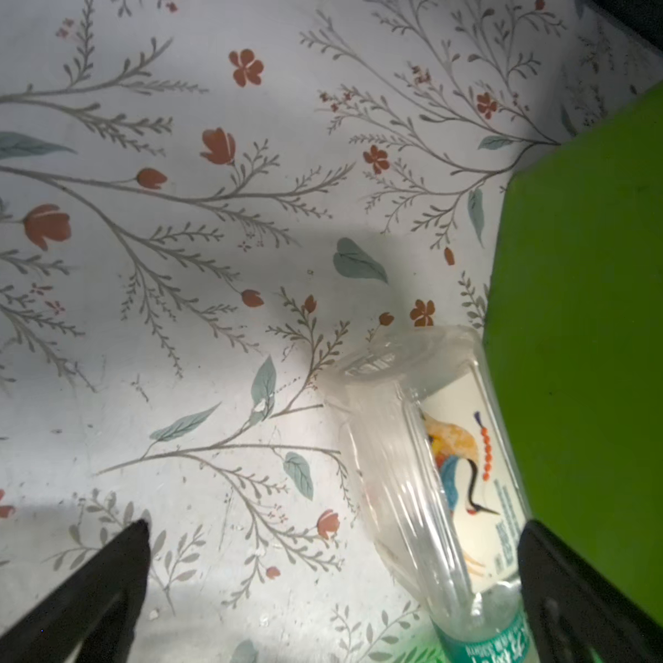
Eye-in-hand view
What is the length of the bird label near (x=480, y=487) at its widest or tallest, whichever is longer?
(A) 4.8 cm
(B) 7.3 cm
(B)
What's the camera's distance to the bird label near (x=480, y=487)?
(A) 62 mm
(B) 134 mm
(B)
